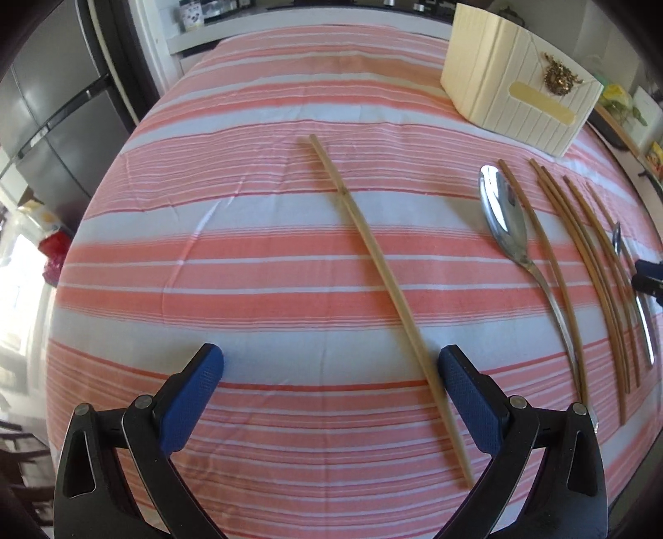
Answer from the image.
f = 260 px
Is point <399, 168> nearer to the camera than point <498, 326>, or the other way round? Tell me briefly.

Point <498, 326> is nearer the lens.

20 cm: is point <514, 259> farther than that from the camera?

No

Would you say point <115, 350> or point <461, 214> is farther from the camera? Tell me briefly.

Point <461, 214> is further.

Is it point <346, 271> or point <369, 193> that's closer to the camera? Tell me briefly.

Closer: point <346, 271>

Find the real distance, not the image one, between point <369, 193> and point <514, 259>. Tell me briefly.

roughly 10.0 cm

I want to know how far point <498, 326> is from point <115, 350>. Tell me briefly.

~21.3 cm

In the actual world, point <461, 214> is how far from point <346, 271>? Tell me briefly.

Around 8.4 cm, point to point.

